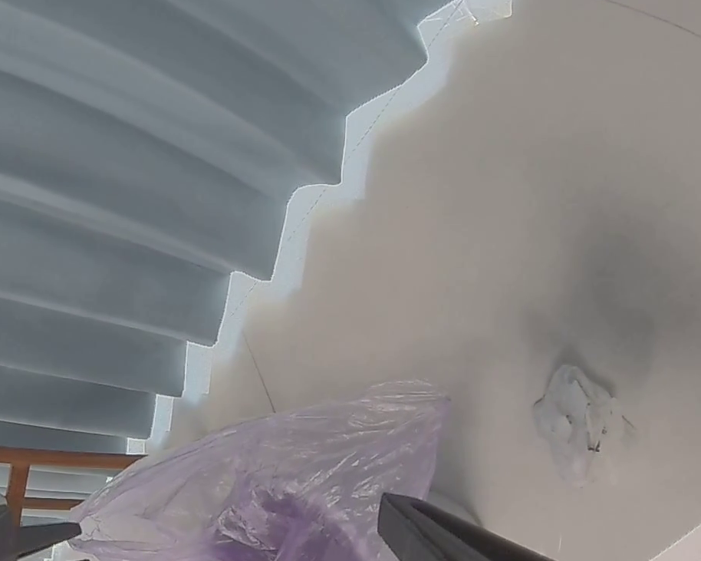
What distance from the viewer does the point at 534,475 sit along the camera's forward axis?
15.61 inches

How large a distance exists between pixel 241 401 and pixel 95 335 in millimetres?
322

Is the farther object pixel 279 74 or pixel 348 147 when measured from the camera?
pixel 348 147

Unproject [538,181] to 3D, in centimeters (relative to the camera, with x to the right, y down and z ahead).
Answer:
(22.6, -11.5, 47.7)

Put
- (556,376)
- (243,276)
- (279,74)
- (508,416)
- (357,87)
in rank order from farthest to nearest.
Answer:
1. (243,276)
2. (357,87)
3. (279,74)
4. (508,416)
5. (556,376)

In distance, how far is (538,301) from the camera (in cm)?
44.7

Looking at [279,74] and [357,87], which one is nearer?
[279,74]

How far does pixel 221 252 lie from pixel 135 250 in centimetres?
16.1

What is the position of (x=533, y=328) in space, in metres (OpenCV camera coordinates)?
(0.202, 0.047, 0.444)

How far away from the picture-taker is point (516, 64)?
20.65 inches

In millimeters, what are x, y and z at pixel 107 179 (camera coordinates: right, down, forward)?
(-319, -148, 468)

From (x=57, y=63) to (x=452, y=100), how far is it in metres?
0.540

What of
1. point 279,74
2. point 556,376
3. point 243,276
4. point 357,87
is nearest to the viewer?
point 556,376

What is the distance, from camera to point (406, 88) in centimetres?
64.9

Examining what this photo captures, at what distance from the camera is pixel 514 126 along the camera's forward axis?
0.512 metres

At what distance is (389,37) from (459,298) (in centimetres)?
39.0

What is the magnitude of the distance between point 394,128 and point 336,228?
0.610ft

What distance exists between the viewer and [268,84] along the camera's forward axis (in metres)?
0.526

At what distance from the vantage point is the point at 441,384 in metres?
0.494

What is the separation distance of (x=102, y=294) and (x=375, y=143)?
527 mm

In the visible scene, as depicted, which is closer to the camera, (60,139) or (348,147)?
(60,139)

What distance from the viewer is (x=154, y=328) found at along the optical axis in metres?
0.665

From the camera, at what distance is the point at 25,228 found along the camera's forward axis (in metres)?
0.474
